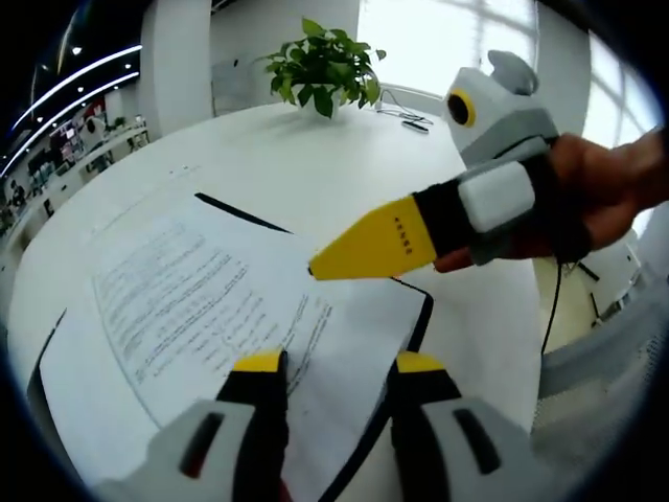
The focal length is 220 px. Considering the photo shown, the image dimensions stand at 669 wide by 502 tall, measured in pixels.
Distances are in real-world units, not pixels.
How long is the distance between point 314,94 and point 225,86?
2.964 m

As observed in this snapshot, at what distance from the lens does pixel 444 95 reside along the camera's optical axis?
1531 mm

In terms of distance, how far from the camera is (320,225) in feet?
0.747

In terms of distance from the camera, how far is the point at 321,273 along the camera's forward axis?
10.0cm

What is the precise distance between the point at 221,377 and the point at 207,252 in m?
0.114

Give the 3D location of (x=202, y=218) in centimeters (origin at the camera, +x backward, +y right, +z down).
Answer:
(-21.3, -15.2, -3.7)

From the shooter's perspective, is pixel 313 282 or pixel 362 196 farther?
pixel 362 196

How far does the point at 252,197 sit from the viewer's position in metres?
0.261

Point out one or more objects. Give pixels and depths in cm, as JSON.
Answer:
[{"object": "printed page", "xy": [198, 303], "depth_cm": 13.7}]

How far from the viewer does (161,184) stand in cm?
29.4

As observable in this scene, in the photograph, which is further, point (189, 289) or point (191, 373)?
point (189, 289)

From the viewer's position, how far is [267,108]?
2.962 feet

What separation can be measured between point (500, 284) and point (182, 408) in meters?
0.290

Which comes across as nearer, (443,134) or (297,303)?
(297,303)

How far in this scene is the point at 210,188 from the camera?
0.277 metres

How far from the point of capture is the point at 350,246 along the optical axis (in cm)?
9.5

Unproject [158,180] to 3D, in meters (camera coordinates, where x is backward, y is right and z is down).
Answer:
(-0.308, -0.349, -0.137)

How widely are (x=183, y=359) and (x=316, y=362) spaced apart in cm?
8.9
